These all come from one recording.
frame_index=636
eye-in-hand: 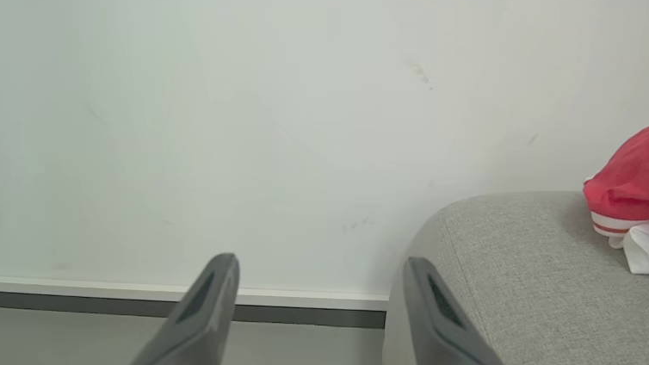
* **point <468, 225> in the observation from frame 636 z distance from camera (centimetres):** 39.6
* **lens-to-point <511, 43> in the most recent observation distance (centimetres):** 51.2
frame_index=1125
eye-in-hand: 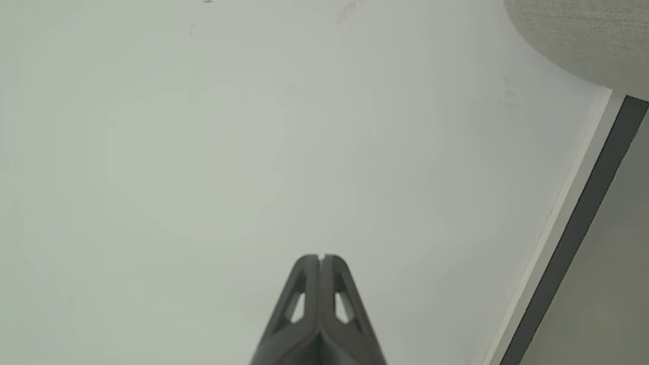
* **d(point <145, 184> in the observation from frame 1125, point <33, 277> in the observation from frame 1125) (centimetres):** 24.5
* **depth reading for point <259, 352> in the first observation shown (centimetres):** 65.9
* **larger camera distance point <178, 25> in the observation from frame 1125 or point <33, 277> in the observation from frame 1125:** point <33, 277> in the observation from frame 1125
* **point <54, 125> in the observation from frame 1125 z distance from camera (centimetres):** 53.8
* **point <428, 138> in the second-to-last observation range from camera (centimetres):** 56.5
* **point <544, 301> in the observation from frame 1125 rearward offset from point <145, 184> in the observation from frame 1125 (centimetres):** 11.8
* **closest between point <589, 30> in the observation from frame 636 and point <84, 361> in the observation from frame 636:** point <589, 30> in the observation from frame 636
